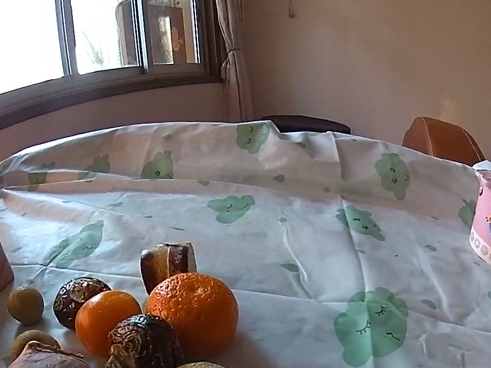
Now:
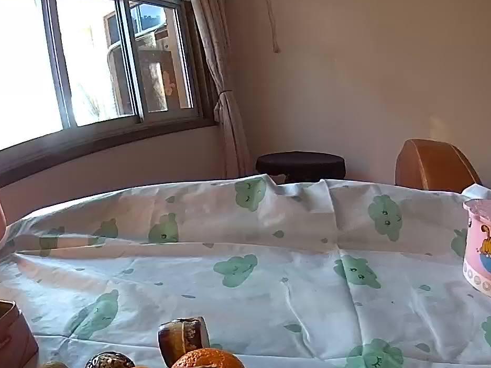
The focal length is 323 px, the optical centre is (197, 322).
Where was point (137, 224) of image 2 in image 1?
[130, 160]
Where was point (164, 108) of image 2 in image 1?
[170, 62]
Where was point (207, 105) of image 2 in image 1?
[214, 62]
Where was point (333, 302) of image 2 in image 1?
[333, 246]
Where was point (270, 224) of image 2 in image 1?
[271, 167]
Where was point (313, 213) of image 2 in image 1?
[316, 161]
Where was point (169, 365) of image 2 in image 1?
[149, 290]
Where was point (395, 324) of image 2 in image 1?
[399, 276]
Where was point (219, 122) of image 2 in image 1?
[226, 79]
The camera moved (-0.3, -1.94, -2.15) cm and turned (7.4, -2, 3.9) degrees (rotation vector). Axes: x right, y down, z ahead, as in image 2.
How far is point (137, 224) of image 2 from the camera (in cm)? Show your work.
Same point in image 1: (130, 160)
Lens distortion: too large to triangulate
Estimated depth: about 42.9 cm
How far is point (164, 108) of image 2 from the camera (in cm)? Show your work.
Same point in image 1: (170, 62)
Lens distortion: too large to triangulate
Estimated depth: about 175.1 cm
